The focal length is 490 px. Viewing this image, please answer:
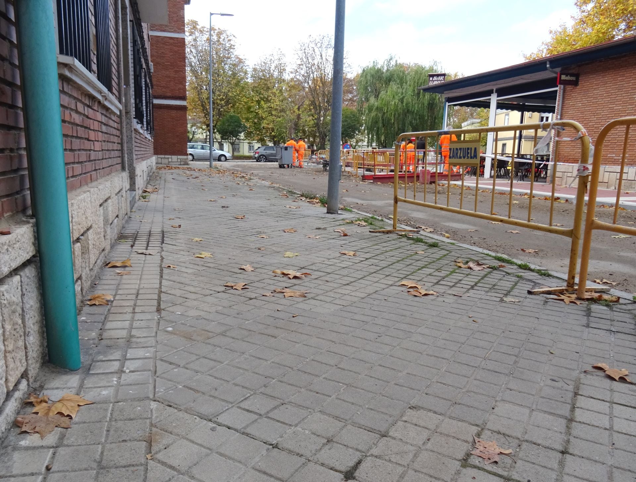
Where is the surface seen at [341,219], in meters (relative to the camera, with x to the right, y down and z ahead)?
(0.41, -0.38, 8.79)

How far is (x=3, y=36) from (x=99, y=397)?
1818 millimetres

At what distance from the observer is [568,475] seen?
6.70 ft

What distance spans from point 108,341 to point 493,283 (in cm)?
355

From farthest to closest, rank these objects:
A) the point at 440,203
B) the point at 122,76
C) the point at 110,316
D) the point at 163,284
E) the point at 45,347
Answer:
the point at 440,203
the point at 122,76
the point at 163,284
the point at 110,316
the point at 45,347

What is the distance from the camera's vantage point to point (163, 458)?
204 cm

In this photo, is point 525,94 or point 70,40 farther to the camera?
point 525,94

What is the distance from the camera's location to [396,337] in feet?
11.3

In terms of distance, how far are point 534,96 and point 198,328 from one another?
86.5 ft

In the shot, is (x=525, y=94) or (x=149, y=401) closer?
(x=149, y=401)

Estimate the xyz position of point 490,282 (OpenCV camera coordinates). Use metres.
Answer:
(1.73, 0.41, 4.95)

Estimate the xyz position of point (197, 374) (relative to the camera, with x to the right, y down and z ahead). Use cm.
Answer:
(-68, 75, 279)

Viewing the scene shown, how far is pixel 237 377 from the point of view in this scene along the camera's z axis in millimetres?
2777

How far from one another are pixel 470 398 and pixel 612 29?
122ft

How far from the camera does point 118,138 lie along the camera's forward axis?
771 cm

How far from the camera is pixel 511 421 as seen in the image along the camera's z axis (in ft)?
7.99

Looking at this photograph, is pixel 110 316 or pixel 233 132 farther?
pixel 233 132

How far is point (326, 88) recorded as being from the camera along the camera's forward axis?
43031 mm

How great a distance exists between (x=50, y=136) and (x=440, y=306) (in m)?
3.09

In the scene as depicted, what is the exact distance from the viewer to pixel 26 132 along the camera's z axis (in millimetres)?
2383

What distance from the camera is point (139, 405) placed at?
2391mm

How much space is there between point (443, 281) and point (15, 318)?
3768 mm

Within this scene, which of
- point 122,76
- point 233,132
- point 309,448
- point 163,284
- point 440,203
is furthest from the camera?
point 233,132
